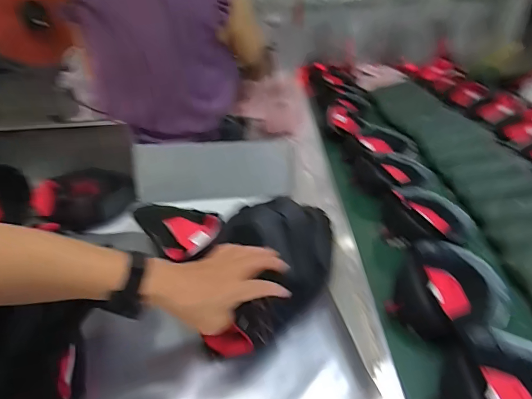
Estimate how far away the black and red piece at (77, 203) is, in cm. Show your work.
Opposite edges: (35, 214), (133, 184)
Actual size ≈ 22.9 cm
Apparent size = √((133 − 35)² + (214 − 184)²) = 102 px
Focal length ≈ 370 px
Distance = focal length × actual size / apparent size = 370 × 22.9 / 102 = 83.1 cm
